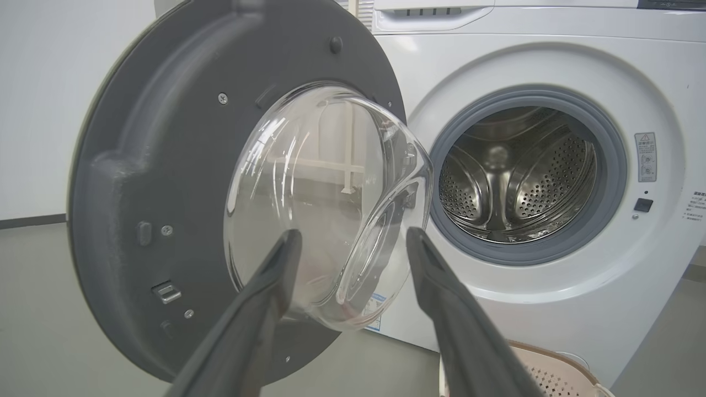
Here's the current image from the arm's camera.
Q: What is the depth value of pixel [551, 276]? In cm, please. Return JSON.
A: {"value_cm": 51.8}
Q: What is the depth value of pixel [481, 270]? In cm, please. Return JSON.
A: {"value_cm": 57.7}
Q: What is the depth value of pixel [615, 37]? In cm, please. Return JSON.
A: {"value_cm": 35.4}
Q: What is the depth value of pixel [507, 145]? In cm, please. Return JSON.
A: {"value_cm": 75.4}
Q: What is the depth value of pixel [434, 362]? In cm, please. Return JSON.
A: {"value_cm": 64.9}
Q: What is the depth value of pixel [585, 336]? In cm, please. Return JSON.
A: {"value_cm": 50.5}
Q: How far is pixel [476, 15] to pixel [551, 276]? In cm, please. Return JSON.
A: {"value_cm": 49.7}
